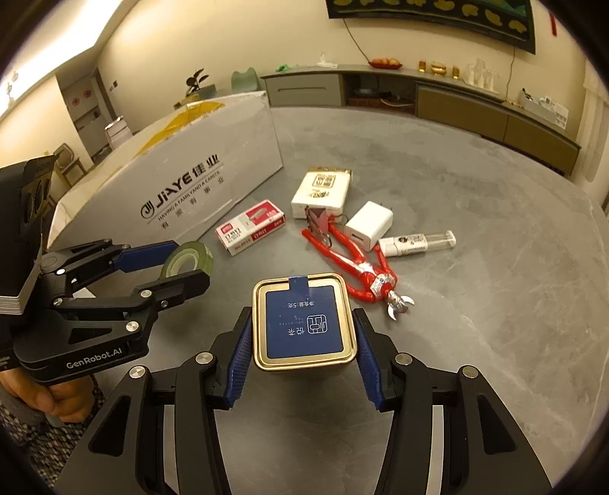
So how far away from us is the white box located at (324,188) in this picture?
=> Roughly 9.8 in.
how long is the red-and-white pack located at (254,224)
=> It comes to about 2.8 in.
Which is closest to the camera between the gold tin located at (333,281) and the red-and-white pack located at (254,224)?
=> The gold tin is nearer the lens.
